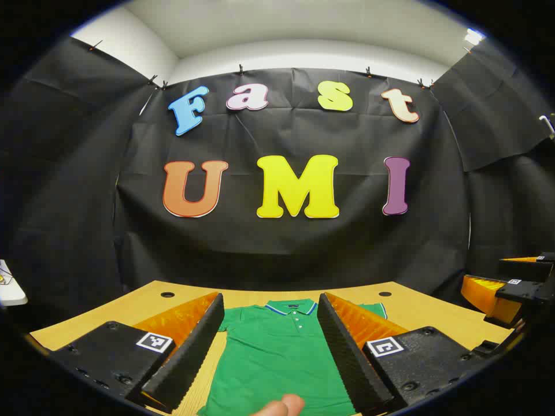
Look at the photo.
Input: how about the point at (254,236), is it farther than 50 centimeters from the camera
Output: yes
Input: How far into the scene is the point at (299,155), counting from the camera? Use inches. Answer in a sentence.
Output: The distance between the lens and the point at (299,155) is 30.3 inches.
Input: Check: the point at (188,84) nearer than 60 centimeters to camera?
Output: no
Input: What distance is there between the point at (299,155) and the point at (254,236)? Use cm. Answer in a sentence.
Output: As the crow flies, the point at (299,155) to the point at (254,236) is 43.4 centimeters.
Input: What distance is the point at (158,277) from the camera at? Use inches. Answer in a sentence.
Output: The distance between the lens and the point at (158,277) is 27.9 inches.
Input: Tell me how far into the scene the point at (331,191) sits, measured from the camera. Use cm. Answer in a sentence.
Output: The point at (331,191) lies at roughly 76.6 centimeters from the camera.
